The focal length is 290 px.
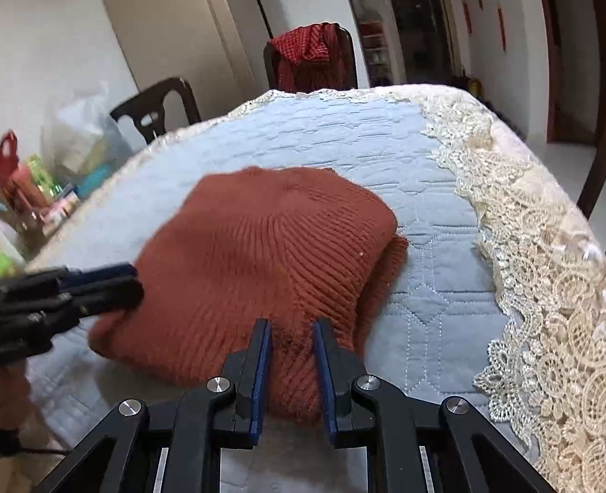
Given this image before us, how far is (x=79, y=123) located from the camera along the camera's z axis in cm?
70.5

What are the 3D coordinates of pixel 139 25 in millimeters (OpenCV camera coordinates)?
(-739, -1040, 902)

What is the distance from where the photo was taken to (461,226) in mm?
190

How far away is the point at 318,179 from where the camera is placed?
0.216 m

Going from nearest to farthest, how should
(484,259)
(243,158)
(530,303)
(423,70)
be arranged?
(530,303) < (484,259) < (243,158) < (423,70)

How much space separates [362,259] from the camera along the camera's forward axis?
148 mm

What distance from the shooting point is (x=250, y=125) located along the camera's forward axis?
1.657 feet

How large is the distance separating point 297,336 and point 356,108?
0.420 m

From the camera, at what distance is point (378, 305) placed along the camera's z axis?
15.6cm

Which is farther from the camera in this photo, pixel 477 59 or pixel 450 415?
pixel 477 59

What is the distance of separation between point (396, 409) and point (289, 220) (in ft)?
0.413

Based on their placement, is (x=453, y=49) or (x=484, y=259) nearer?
(x=484, y=259)

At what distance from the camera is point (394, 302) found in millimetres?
160

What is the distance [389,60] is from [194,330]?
3.340 meters

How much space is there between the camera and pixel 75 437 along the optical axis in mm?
120

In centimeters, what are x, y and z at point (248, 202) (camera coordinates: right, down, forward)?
(-3.9, -3.2, 20.7)

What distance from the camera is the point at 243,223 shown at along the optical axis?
18.1 centimetres

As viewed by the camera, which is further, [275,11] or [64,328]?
[275,11]

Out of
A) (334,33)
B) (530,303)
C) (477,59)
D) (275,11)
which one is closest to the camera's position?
(530,303)

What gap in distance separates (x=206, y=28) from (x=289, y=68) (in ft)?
1.369

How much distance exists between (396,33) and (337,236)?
343.3cm

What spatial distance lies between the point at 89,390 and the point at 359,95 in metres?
0.597

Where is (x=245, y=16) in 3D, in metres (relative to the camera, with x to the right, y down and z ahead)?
(-0.239, -1.018, 0.974)
